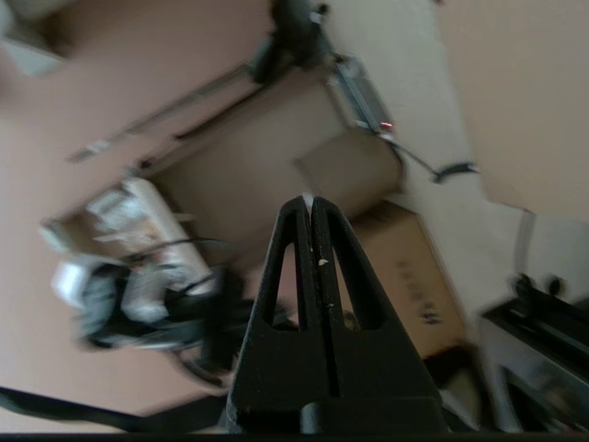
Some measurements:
How far is it from pixel x=74, y=89 over to pixel x=126, y=152?
1: 24 centimetres
2: 13 centimetres
1
What distance is pixel x=74, y=89 from the camera at?
1: 219 centimetres
2: 122 centimetres
2
Find the distance between pixel x=302, y=77 and the camera.
1: 129 centimetres
2: 70 centimetres
3: 38 centimetres
4: 238 centimetres
1
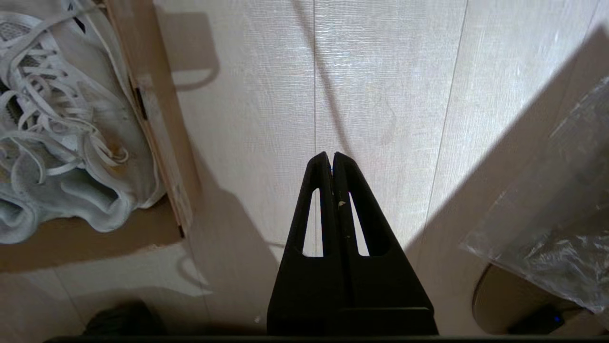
How far is it from pixel x=298, y=71 over to pixel x=69, y=154?
1: 16 centimetres
2: 26 centimetres
2
What distance is pixel x=186, y=305 from the camera at?
1: 54 centimetres
2: 106 centimetres
1
Find the distance between pixel x=298, y=71 and the camera.
1: 21 centimetres
2: 71 centimetres
3: 131 centimetres
4: 39 centimetres
4
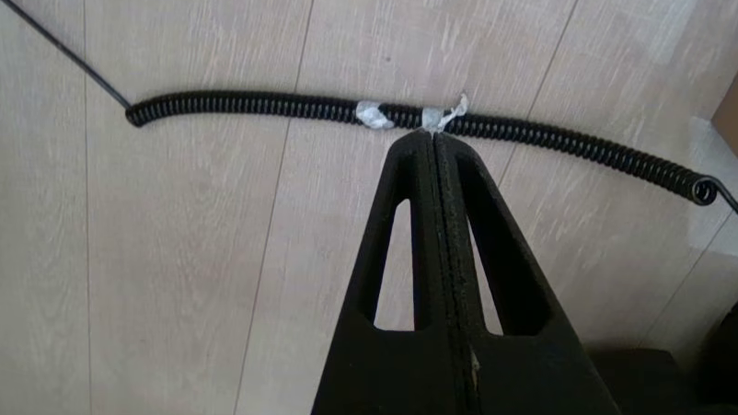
How far is it from pixel x=594, y=170 over to pixel x=616, y=92?
1: 7 centimetres
2: 4 centimetres
3: 29 centimetres
4: 15 centimetres
1
What distance is pixel x=128, y=184 from the camera at?
1: 171 centimetres
2: 106 centimetres
3: 66 centimetres
4: 276 centimetres
3
Find the distance between pixel x=594, y=170 and the camera.
1: 13 centimetres
2: 27 centimetres
3: 53 centimetres
4: 107 centimetres
3
